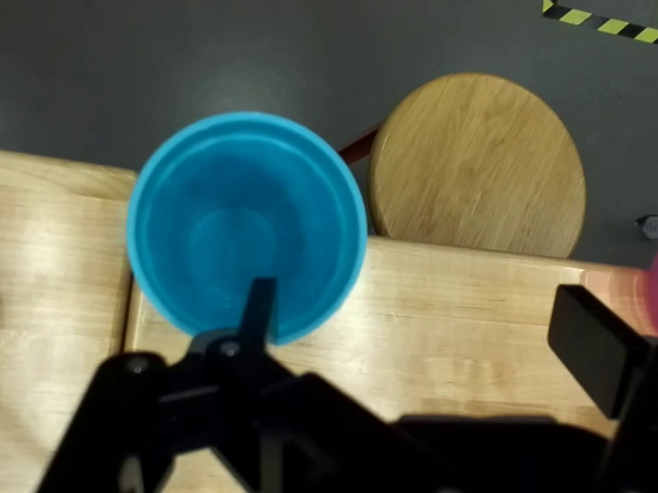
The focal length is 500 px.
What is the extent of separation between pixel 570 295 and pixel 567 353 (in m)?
0.018

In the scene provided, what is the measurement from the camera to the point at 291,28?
140.4cm

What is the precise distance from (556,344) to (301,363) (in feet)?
0.593

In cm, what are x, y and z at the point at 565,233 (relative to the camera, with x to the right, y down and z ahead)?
(34.3, -1.9, 72.9)

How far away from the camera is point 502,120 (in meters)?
0.718

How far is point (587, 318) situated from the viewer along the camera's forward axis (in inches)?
5.54

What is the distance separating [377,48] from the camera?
1.456m

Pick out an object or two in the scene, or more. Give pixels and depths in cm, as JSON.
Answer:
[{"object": "stool", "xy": [479, 164], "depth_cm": 70.4}, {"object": "light blue cup", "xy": [229, 205], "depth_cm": 26.6}]

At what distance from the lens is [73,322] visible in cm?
28.0

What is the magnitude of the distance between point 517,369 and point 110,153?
3.879ft

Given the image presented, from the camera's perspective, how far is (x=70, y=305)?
28.0cm

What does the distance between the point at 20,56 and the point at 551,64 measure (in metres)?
1.504

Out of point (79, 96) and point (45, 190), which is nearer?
point (45, 190)

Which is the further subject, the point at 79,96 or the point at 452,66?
the point at 452,66

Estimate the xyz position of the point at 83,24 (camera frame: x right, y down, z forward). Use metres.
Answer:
(-0.630, -0.569, 1.282)

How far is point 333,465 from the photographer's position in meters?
0.078

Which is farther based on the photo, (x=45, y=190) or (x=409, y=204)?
(x=409, y=204)

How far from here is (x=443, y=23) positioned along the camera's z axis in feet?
4.945
